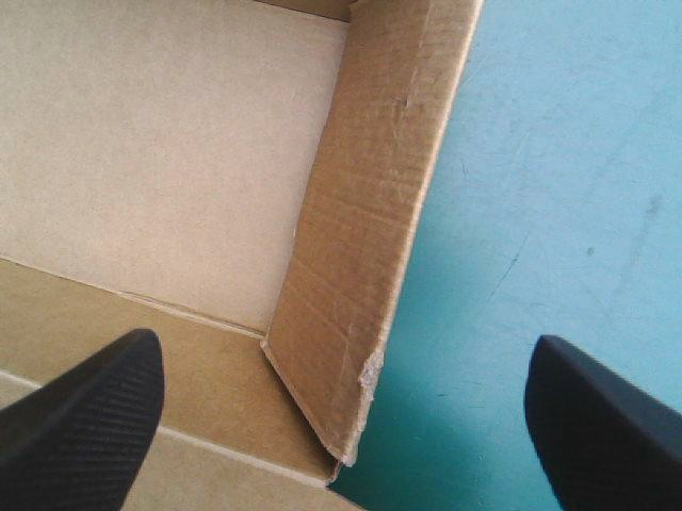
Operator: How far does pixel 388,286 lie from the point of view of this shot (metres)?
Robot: 0.173 m
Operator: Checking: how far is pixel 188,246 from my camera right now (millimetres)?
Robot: 292 mm
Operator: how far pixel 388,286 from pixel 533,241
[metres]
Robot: 0.129 m
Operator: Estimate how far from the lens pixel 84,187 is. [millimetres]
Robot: 297 mm
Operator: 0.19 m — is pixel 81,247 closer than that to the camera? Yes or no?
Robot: No
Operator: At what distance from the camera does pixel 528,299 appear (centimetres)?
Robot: 27.2 cm
